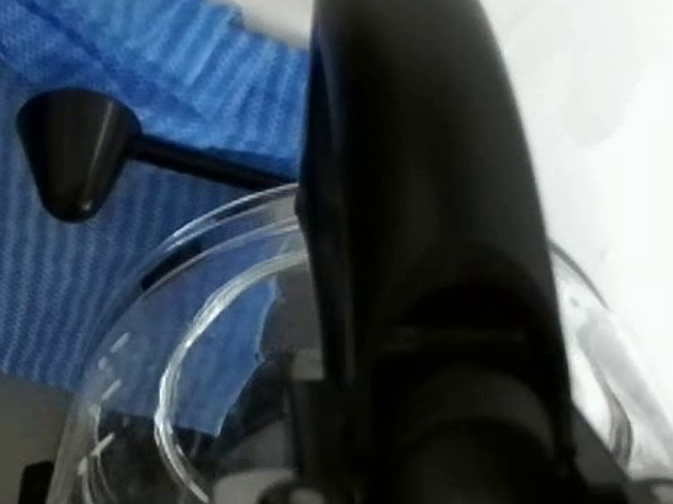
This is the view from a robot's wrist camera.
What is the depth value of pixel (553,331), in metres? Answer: 0.154
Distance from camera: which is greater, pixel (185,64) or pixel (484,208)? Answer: pixel (185,64)
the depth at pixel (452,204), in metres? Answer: 0.154
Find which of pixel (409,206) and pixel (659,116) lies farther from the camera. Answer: pixel (659,116)
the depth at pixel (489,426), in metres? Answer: 0.145
